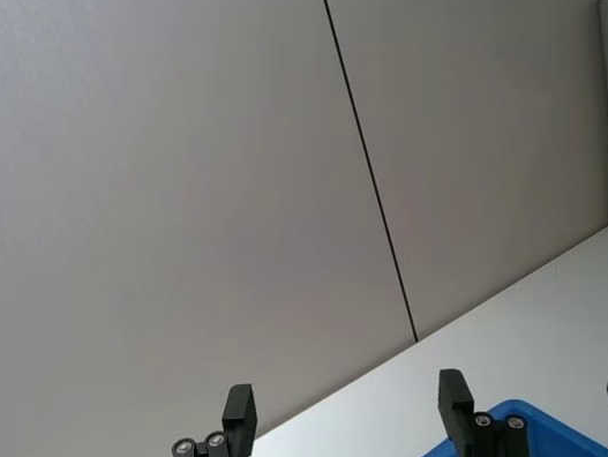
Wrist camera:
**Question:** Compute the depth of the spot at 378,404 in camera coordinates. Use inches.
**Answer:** The spot at 378,404 sits about 19.7 inches away.

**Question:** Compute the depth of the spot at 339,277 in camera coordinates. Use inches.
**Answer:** The spot at 339,277 sits about 21.3 inches away.

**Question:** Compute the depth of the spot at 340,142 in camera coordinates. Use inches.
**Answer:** The spot at 340,142 sits about 20.5 inches away.

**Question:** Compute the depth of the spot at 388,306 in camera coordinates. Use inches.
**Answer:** The spot at 388,306 sits about 22.7 inches away.

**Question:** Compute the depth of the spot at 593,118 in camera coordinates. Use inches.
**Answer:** The spot at 593,118 sits about 26.9 inches away.

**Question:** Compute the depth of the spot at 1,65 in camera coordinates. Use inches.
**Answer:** The spot at 1,65 sits about 15.3 inches away.

